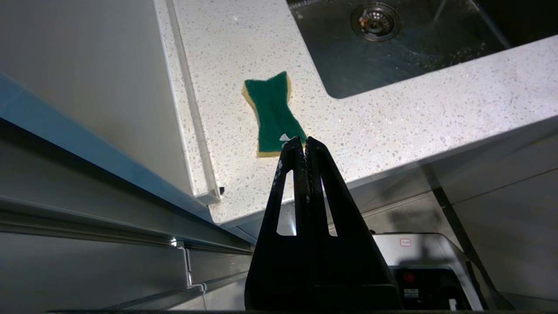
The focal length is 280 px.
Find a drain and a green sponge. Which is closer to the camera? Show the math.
Drain: at (375, 18), depth ~ 66.9 cm
Green sponge: at (266, 93), depth ~ 34.1 cm
Compare the depths: 34.1 < 66.9
Closer: green sponge
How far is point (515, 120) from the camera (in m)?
0.320
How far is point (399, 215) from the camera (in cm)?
105.6
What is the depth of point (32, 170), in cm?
13.2
